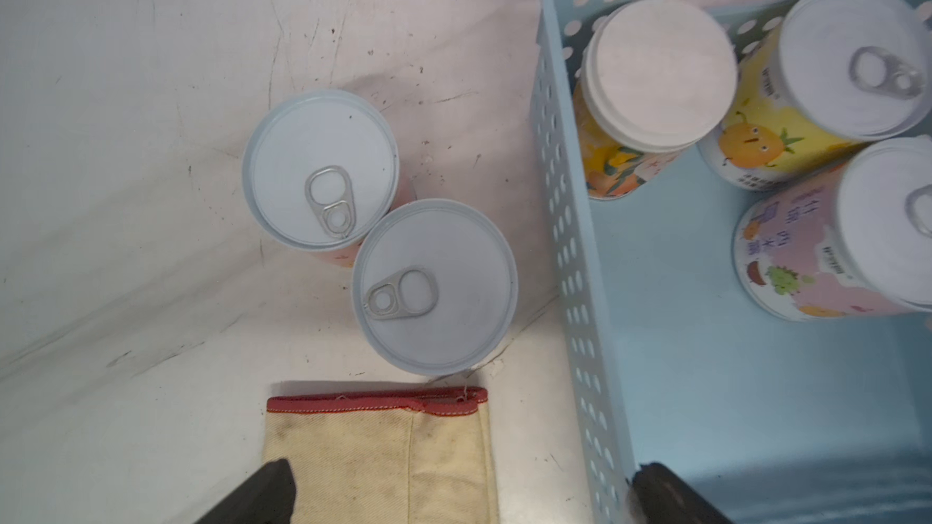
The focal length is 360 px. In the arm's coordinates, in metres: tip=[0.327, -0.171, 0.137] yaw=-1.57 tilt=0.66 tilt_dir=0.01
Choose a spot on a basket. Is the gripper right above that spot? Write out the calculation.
Basket: pixel (818, 425)
Where the gripper would land: (468, 420)
Gap right in the picture ≈ 0.203 m
Gap up in the picture ≈ -0.005 m
Picture right, in the arm's axes = (cos(yaw), sin(yaw)) = (cos(-1.57), sin(-1.57)) = (0.001, -1.000)
Picture up, in the arm's axes = (-sin(yaw), cos(yaw)) = (1.000, 0.001)
Move = gap right × picture right + gap up × picture up = 0.203 × (0.001, -1.000) + (-0.005) × (1.000, 0.001) = (-0.005, -0.203) m
New position = tip + move = (0.327, -0.171) + (-0.005, -0.203) = (0.322, -0.374) m
Distance to move = √((-0.005)² + (-0.203)²) = 0.203 m
Lined up (within 0.02 m)? 0.203 ≥ 0.02, so no
